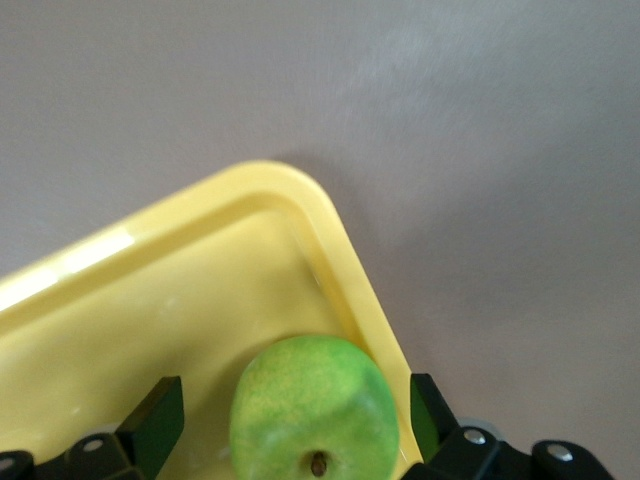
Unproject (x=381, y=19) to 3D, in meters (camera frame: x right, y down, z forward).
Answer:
(0.030, -0.114, 0.197)

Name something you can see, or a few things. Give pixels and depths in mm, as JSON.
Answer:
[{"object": "apple", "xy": [311, 407], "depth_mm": 158}]

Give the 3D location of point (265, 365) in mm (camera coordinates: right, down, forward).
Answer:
(-26, 57, 179)

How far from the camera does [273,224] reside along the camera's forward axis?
0.644ft

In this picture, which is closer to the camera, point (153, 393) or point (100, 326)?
point (153, 393)

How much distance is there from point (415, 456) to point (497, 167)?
0.545 ft

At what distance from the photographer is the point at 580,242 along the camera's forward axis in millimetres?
223

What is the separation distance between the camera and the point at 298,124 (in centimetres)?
20.2

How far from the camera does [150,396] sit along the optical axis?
13.1cm

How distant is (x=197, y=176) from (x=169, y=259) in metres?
0.045

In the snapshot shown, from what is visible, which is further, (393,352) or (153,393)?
(393,352)

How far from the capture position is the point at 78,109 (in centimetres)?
19.3

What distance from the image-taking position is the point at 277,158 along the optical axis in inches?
8.02

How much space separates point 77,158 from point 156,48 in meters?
0.069

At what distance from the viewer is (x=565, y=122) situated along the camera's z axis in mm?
212

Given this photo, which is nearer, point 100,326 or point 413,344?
point 100,326

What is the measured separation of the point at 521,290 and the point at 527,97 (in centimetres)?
10.8

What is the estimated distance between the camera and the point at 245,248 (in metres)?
0.199
